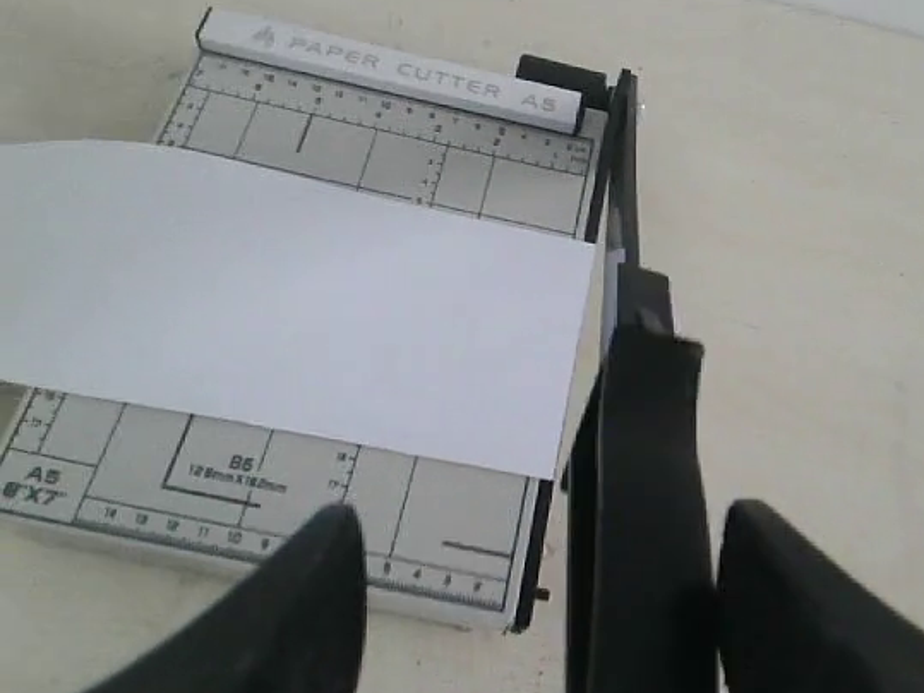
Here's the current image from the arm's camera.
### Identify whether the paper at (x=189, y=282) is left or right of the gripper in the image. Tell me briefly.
That's left.

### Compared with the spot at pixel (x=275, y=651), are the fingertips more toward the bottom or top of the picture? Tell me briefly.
The fingertips are nearer the top of the picture than the spot at pixel (x=275, y=651).

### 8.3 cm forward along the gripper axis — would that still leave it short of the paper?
Yes.

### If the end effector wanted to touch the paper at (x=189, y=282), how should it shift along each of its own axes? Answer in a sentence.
It's 13.0 cm left, 2.1 cm down and 20.4 cm forward in the gripper's frame.

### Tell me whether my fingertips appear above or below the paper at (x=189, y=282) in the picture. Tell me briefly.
The fingertips appear below the paper at (x=189, y=282) in the picture.

